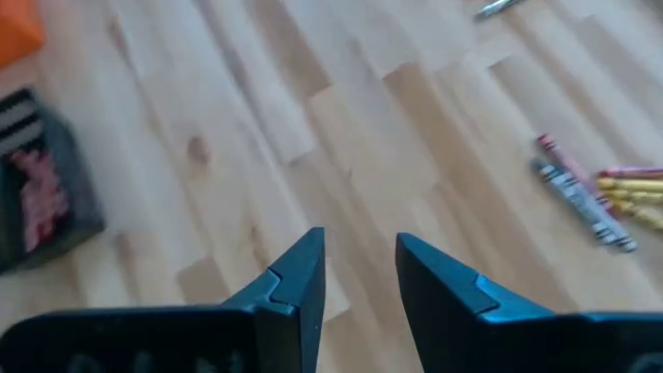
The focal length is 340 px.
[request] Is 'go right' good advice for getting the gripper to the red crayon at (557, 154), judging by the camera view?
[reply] yes
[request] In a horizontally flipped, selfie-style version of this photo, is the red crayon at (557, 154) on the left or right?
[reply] left
